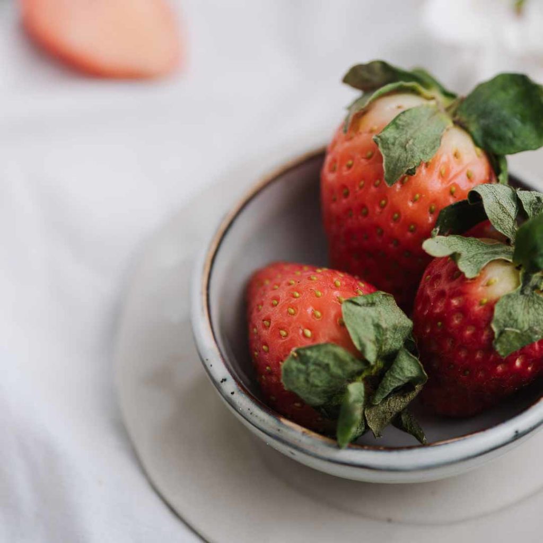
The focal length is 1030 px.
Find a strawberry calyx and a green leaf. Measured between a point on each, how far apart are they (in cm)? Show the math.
Strawberry calyx: at (361, 374), depth ≈ 20.0 cm
Green leaf: at (468, 252), depth ≈ 20.2 cm
Offset across the image ≈ 3.2 cm
Depth offset = 20.2 - 20.0 = 0.2 cm
Total distance = √(offset across the image² + depth offset²) = √(3.2² + 0.2²) = 3.2 cm
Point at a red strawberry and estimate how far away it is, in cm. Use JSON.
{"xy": [396, 209], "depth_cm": 22.4}
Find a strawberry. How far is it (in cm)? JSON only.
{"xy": [329, 348], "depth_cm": 19.5}
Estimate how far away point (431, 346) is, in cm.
21.2
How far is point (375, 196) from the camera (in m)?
0.23
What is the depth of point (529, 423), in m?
0.20
